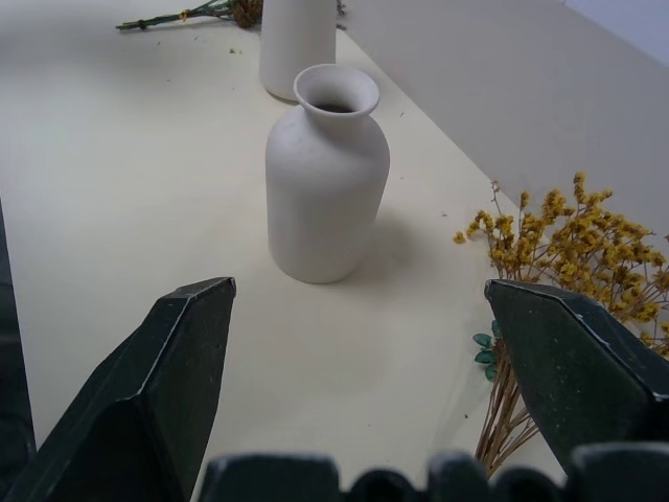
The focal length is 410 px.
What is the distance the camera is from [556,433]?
0.076 m

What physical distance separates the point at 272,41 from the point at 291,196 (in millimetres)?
221

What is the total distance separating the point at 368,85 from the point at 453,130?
0.289 m

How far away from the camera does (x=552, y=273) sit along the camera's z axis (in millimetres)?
305

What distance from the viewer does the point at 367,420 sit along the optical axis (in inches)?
10.48

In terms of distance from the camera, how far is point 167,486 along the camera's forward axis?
0.063m

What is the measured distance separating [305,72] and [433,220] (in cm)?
20.4

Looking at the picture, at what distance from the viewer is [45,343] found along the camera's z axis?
0.265 metres

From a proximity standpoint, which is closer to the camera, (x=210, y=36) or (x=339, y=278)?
(x=339, y=278)

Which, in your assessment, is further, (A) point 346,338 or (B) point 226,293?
(A) point 346,338

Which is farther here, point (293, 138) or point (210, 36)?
point (210, 36)

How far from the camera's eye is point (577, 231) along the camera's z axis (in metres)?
0.280

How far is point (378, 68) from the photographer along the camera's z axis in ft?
1.689

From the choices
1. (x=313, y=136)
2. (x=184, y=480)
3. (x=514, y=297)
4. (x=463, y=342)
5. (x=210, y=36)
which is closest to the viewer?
(x=184, y=480)

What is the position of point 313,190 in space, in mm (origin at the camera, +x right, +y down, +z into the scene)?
(-9, -34, 231)

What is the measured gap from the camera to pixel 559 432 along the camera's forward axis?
0.075m

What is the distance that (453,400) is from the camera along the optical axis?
28.3 cm

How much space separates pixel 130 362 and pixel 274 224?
0.217m

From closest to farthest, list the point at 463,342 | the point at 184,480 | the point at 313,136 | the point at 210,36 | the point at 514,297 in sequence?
the point at 184,480 < the point at 514,297 < the point at 313,136 < the point at 463,342 < the point at 210,36

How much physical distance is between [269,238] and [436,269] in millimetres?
144

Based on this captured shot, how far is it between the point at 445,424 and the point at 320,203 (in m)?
0.168

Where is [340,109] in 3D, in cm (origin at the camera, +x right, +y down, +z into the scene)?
(0.6, -8.3, 24.1)

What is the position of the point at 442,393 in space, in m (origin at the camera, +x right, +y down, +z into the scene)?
(0.078, 0.099, 0.285)
